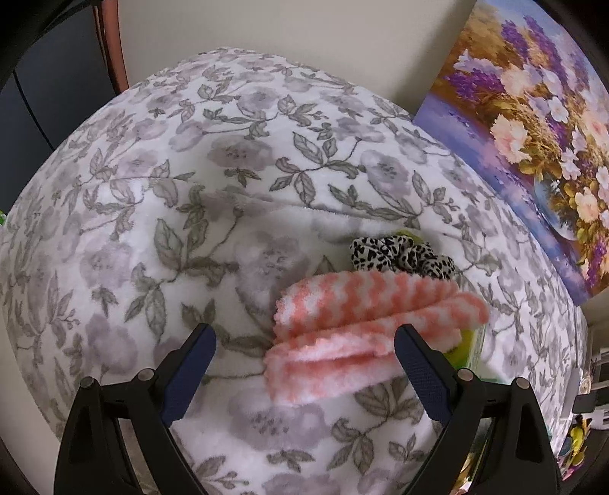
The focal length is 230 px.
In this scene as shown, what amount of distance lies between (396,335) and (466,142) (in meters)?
0.357

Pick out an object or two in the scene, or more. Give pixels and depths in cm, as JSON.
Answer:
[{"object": "socks", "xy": [365, 327], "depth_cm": 13.8}, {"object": "leopard-print scrunchie", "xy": [400, 255], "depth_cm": 18.2}, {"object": "blanket", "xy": [190, 160], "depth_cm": 21.7}]

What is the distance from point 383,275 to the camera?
0.503ft

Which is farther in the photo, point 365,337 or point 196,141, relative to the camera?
point 196,141

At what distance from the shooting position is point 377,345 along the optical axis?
0.415 ft

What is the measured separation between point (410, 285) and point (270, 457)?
0.557ft

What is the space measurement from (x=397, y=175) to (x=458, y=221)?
0.097 metres

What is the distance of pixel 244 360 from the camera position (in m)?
0.159

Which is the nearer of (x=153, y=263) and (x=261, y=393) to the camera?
(x=261, y=393)

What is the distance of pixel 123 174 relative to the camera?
0.198 metres

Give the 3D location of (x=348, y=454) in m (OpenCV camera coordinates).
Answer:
(0.037, 0.157, 0.139)

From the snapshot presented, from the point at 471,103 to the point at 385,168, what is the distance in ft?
0.672

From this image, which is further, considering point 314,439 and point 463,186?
point 463,186

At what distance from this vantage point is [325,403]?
0.155 metres

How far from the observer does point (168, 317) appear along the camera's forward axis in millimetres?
160

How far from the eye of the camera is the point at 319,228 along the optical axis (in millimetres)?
197

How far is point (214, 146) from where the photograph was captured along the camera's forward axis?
22.8 centimetres

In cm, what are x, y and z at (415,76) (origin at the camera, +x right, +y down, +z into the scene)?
(20.1, -33.1, 28.3)
